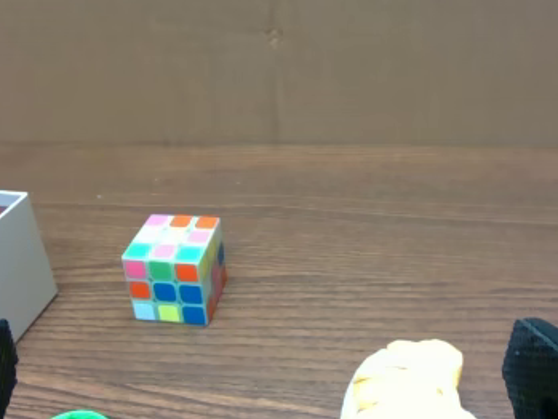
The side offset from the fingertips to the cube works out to 5.5 centimetres left.
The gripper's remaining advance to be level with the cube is 21.8 centimetres.
